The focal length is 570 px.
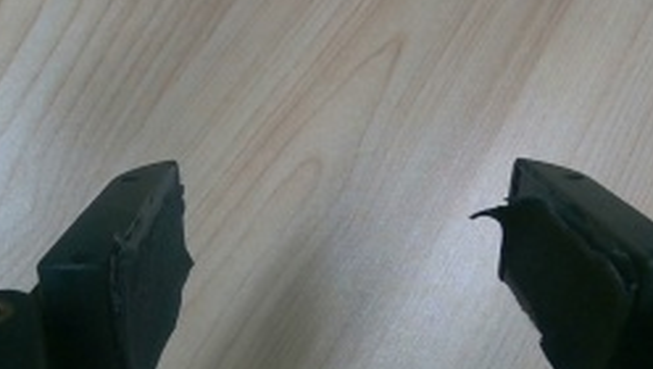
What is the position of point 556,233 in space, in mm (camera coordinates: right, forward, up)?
(35, 87, -7)

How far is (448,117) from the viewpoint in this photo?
182 millimetres

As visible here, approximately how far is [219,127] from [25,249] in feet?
0.207

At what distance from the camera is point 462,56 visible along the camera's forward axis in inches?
7.41

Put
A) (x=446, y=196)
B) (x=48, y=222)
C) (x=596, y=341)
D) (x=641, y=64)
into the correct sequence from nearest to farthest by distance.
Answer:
(x=596, y=341) < (x=48, y=222) < (x=446, y=196) < (x=641, y=64)

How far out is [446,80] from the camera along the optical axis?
0.185 meters

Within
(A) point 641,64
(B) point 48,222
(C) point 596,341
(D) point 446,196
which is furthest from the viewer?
(A) point 641,64

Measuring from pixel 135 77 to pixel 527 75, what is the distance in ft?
0.407

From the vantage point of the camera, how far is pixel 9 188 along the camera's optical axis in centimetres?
15.4

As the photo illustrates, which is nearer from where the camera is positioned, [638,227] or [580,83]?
[638,227]

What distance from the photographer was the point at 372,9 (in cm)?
18.7

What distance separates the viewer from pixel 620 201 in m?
0.086

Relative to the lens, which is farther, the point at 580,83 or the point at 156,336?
the point at 580,83

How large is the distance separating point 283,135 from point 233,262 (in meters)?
0.040

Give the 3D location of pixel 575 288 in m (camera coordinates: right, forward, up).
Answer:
(0.036, 0.082, -0.015)

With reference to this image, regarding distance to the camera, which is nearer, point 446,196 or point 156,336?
point 156,336

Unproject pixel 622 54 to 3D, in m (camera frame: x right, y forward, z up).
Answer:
(0.101, 0.199, 0.044)

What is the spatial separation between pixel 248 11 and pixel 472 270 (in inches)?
4.10

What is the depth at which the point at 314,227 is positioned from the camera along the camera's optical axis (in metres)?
0.166

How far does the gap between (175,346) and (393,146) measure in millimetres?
86

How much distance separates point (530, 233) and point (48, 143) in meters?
0.130

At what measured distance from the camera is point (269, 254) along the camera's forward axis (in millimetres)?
162

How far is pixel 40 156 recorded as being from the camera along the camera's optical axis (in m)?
0.158
